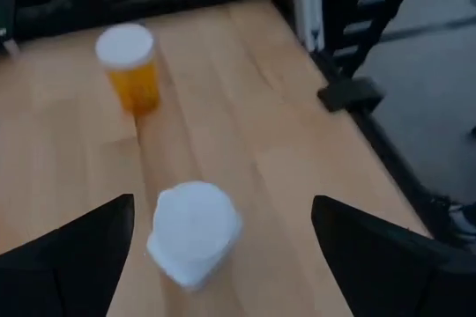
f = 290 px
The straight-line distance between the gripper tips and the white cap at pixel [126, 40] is 0.17 m.
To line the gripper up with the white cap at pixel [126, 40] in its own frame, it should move 0.07 m to the left and 0.07 m up.
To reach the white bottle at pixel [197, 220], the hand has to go left.
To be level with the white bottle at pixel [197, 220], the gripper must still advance 0.02 m.
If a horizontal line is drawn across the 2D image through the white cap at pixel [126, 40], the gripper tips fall below it.
